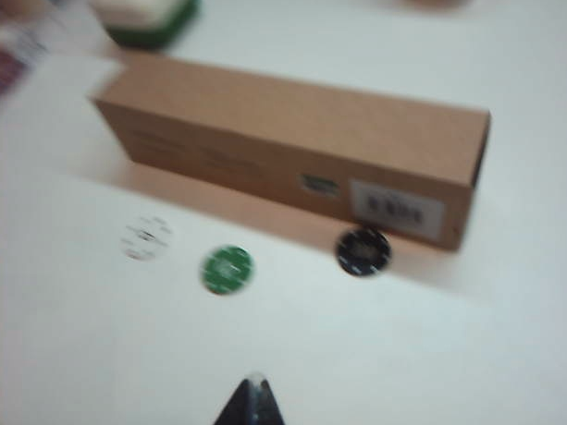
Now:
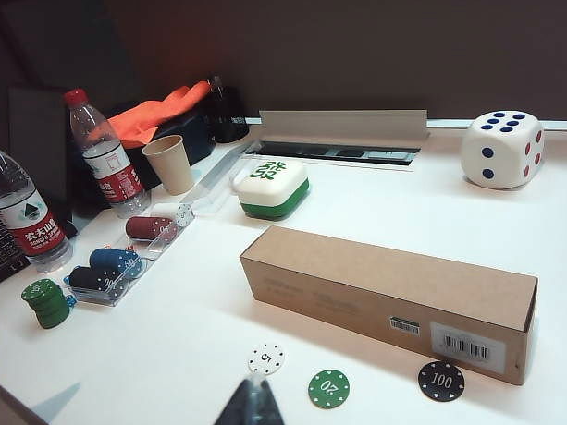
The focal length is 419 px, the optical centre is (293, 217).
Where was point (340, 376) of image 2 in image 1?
[241, 254]
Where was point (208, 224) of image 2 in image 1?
[64, 61]
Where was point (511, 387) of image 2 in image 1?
[448, 256]
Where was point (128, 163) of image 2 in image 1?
out of view
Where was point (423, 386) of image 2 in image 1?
[341, 260]
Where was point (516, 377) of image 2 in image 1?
[454, 243]
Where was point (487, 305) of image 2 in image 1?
[428, 155]
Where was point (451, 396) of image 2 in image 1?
[375, 271]
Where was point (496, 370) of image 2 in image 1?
[430, 236]
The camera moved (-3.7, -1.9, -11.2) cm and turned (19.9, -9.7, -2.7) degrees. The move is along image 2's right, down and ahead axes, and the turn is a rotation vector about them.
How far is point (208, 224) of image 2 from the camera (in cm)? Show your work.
Same point in image 1: (64, 61)
Lens distortion: small
With the camera's turn undone = (64, 61) rotated by (-19.9, 9.7, 2.7) degrees = (164, 211)
Disparity in x = 164 − 208 = -44 px
Pixels from centre = 164 − 293 = -129 px
Depth = (focal length × move right − pixels from centre × move ahead) / disparity = (419 × (-3.7) − (-129) × (-11.2)) / (-44) = (-1550.3 − 1444.8) / (-44) = -2995.1 / (-44) = 68.1 cm
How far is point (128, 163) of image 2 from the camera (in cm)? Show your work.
Same point in image 1: out of view, so can't triangulate
Depth by eye ≈ 73.5 cm
